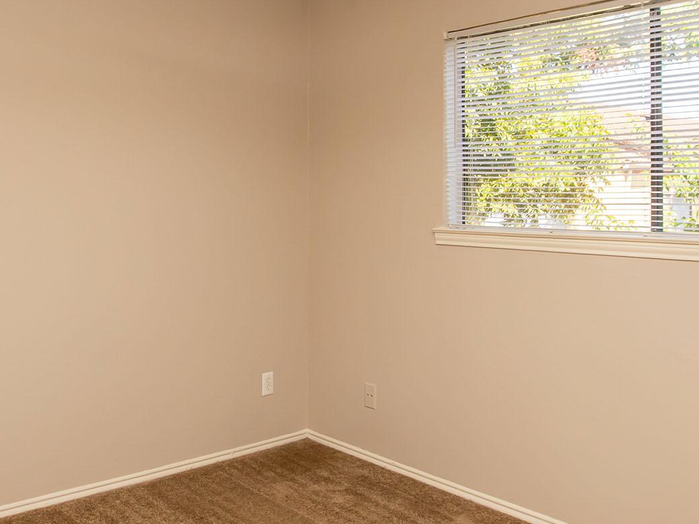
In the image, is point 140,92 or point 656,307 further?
point 140,92

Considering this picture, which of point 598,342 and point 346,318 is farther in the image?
point 346,318

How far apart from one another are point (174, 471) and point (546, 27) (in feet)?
8.59

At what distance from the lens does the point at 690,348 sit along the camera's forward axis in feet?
9.04

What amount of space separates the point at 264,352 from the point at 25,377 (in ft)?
4.12

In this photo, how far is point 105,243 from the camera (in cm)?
338

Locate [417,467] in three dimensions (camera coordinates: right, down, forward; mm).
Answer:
(308, 949, 3691)

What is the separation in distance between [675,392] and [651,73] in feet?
3.78

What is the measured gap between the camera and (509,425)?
3296 mm

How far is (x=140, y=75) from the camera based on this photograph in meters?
3.43

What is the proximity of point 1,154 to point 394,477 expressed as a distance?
2282mm

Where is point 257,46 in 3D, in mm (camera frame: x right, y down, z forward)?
(-488, -1140, 3887)

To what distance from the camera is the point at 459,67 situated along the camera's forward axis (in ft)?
11.3

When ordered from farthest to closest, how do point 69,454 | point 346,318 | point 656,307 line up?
point 346,318, point 69,454, point 656,307

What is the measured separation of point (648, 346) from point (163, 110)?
2313mm

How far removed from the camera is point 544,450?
125 inches

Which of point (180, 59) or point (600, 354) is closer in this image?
point (600, 354)

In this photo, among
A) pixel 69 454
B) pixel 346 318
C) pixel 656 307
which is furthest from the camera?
pixel 346 318

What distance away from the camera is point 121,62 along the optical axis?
3366 mm

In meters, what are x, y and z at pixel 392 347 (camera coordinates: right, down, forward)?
(0.20, 0.40, 3.77)

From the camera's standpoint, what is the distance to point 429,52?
3.49 m

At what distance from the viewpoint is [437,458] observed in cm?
360

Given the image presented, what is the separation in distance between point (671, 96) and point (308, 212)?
6.52 feet
